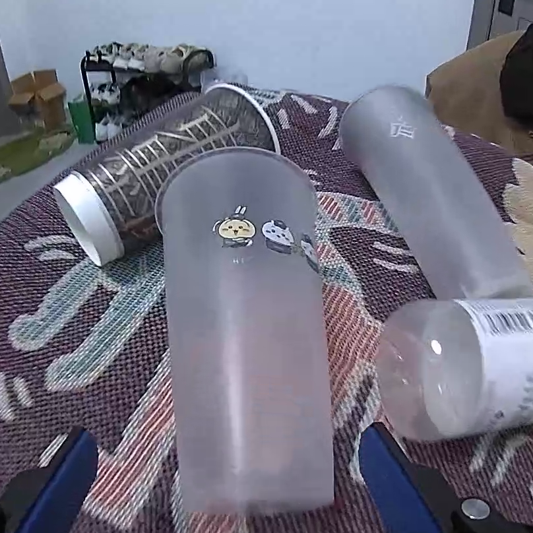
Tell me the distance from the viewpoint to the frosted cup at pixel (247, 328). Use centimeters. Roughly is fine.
15 centimeters
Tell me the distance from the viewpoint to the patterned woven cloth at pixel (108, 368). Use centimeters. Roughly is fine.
21 centimeters
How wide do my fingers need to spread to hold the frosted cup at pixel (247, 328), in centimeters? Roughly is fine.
6 centimeters
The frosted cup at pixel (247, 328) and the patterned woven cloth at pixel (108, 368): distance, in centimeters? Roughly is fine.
10 centimeters
